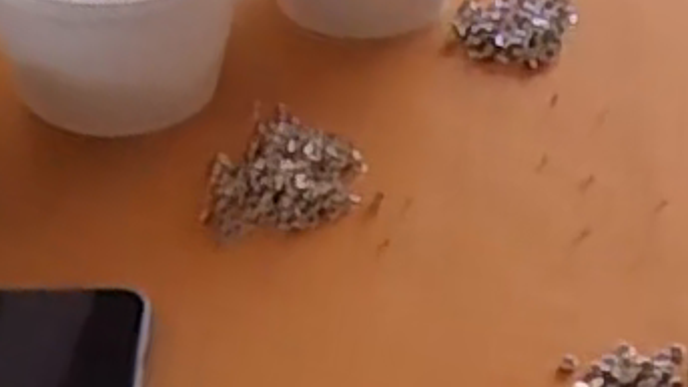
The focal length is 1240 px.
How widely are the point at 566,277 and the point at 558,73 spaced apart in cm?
13.2

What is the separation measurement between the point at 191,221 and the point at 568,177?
0.155m

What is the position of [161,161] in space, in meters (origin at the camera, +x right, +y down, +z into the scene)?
(-0.077, -0.014, 0.528)

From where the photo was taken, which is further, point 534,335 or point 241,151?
point 241,151

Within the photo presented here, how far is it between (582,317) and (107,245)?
0.183 m

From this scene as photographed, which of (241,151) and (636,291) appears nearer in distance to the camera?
(636,291)

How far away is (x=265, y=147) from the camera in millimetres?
516

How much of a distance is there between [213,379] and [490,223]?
0.135 meters

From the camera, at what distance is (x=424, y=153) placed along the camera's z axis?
1.703ft

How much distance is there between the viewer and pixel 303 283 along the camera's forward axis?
0.466 m

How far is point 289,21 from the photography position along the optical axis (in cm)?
60.2

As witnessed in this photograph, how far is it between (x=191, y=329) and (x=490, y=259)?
118 millimetres

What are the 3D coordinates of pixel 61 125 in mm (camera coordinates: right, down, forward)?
(-122, -29, 538)

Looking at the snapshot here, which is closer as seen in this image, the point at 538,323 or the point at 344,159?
the point at 538,323

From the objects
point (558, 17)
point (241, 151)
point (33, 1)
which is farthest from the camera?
point (558, 17)

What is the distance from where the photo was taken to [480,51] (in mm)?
586

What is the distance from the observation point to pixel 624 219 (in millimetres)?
495

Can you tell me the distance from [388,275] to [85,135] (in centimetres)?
15.5

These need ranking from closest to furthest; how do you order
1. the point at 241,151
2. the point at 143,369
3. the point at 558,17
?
the point at 143,369
the point at 241,151
the point at 558,17

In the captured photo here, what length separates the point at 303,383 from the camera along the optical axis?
42.4cm

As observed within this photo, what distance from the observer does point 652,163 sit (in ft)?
1.708

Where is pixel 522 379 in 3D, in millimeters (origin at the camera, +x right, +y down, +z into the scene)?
(62, 65, 434)

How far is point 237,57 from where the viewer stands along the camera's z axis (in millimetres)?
586
